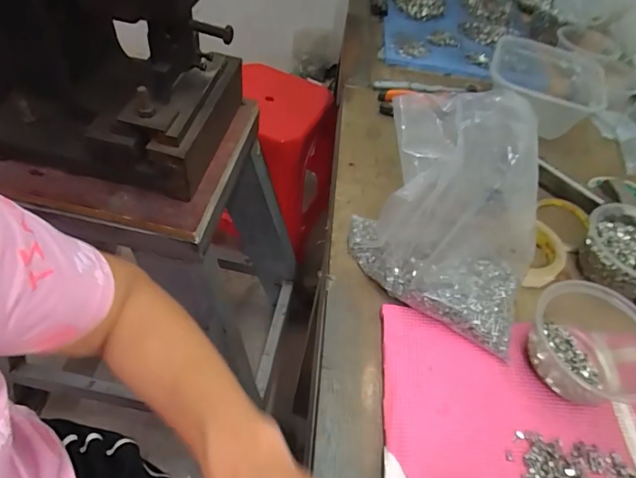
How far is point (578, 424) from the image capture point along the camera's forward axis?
1.299 ft

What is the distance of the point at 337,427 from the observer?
0.39 m

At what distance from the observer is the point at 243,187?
0.84 m

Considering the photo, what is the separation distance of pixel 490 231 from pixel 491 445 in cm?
19.7

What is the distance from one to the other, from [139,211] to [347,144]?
0.960ft

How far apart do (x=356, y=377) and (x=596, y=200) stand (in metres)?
0.41

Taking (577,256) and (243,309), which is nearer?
(577,256)

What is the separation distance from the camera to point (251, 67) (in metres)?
1.09

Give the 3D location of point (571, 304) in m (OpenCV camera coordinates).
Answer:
(0.295, 0.076, 0.515)

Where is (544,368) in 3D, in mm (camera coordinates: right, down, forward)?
(211, 120, 411)

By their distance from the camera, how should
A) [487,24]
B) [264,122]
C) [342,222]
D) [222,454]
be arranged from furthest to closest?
[264,122] > [487,24] > [342,222] > [222,454]

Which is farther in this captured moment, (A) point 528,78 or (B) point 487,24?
(B) point 487,24

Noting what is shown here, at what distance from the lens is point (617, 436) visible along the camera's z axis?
1.286ft

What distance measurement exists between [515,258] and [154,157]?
1.387ft

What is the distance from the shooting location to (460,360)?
42.3cm

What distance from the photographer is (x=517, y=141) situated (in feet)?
1.21

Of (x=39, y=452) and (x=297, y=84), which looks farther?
(x=297, y=84)

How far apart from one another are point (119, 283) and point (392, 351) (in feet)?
0.82

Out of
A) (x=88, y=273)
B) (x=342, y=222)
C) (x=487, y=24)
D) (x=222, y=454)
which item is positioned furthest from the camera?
(x=487, y=24)

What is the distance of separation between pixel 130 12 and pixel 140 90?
0.287 ft

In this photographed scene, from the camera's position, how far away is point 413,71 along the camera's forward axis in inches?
30.65

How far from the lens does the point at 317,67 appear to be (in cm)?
156.6

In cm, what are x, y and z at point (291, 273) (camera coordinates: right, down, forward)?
(-6.4, 8.3, 105.7)
